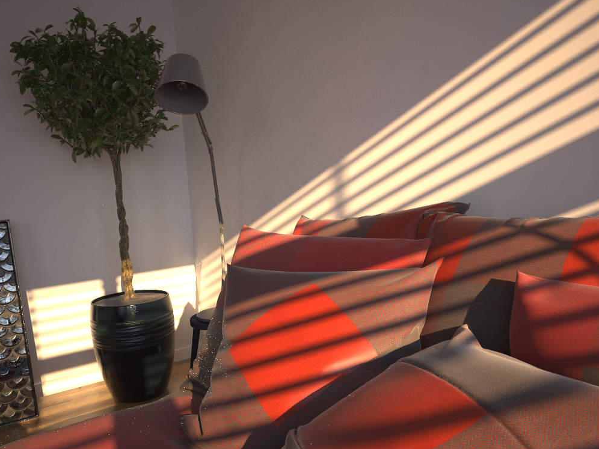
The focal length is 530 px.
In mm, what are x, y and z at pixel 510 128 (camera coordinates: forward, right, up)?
(1583, 621, 282)

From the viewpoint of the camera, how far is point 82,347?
10.2 ft

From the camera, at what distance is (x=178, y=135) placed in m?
3.41

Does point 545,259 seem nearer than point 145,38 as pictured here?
Yes

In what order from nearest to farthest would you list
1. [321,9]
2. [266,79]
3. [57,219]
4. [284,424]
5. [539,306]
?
[539,306], [284,424], [321,9], [266,79], [57,219]

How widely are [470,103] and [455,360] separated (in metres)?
1.05

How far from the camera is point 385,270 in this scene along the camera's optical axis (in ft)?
4.51

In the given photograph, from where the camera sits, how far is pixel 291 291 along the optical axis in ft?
4.47

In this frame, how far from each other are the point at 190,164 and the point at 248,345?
7.52ft

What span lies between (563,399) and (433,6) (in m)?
1.44

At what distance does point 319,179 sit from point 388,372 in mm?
1483

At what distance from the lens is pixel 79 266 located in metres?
3.08

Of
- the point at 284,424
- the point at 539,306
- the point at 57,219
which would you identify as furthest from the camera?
the point at 57,219

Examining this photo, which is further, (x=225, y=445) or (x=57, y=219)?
(x=57, y=219)

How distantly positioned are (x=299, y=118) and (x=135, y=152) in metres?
1.30

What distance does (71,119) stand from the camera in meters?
2.54

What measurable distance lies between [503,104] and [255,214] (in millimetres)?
1500

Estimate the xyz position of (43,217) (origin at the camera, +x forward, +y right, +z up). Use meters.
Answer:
(2.96, -1.42, 0.04)

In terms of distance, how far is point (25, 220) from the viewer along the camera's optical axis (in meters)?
2.91

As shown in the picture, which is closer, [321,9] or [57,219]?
[321,9]

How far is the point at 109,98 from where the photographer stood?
270cm

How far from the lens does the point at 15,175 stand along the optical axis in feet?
9.44

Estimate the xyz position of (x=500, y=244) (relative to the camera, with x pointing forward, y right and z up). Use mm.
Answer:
(1282, 484, -48)
